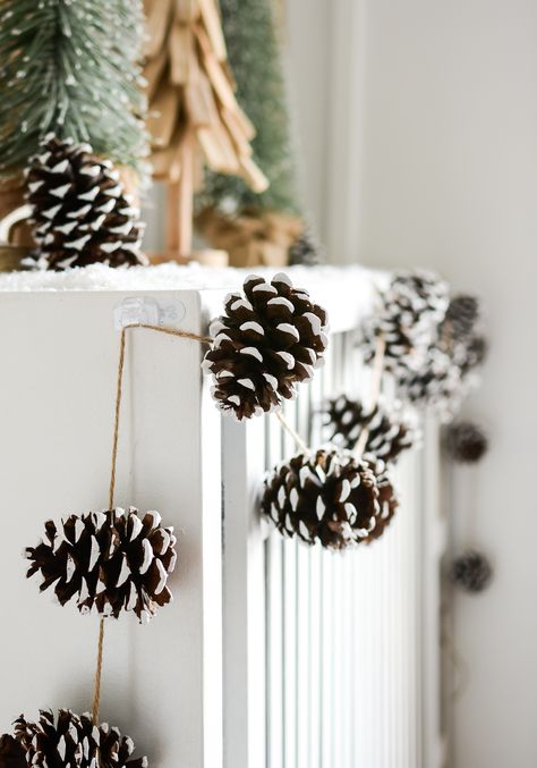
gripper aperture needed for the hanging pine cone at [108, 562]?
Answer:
Roughly 6.5 centimeters.
